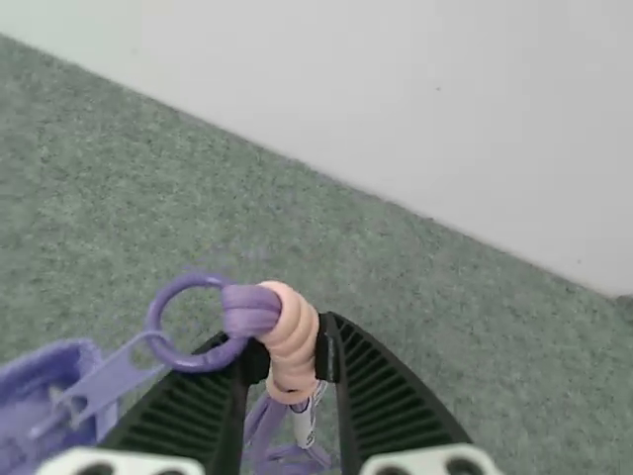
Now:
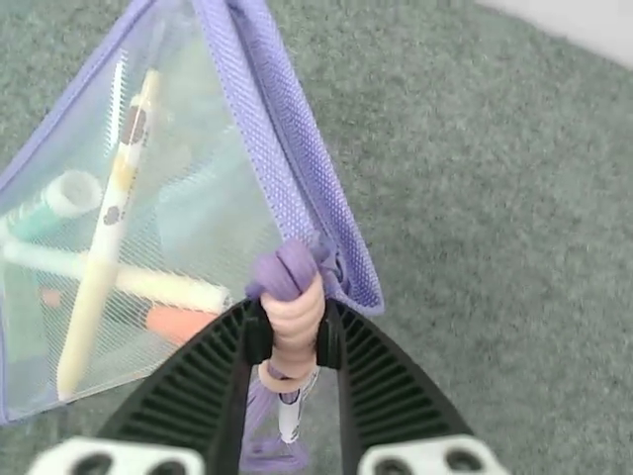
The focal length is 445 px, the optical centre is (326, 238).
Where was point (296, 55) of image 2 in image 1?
[204, 228]
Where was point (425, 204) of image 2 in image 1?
hidden
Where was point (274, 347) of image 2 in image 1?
on the gripper
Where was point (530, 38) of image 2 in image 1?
[404, 219]
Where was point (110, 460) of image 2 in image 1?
on the gripper
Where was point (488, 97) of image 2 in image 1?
[373, 265]
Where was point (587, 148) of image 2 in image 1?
[458, 309]
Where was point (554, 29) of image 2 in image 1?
[422, 212]
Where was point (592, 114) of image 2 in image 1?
[459, 280]
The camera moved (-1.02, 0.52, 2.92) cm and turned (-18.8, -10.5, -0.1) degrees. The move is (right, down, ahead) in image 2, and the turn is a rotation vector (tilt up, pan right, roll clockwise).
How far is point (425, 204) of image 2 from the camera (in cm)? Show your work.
In image 1: hidden, so can't triangulate
Depth ≈ 31.9 cm
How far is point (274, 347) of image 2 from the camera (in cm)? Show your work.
In image 1: it moves with the camera, so can't triangulate
Depth ≈ 12.2 cm
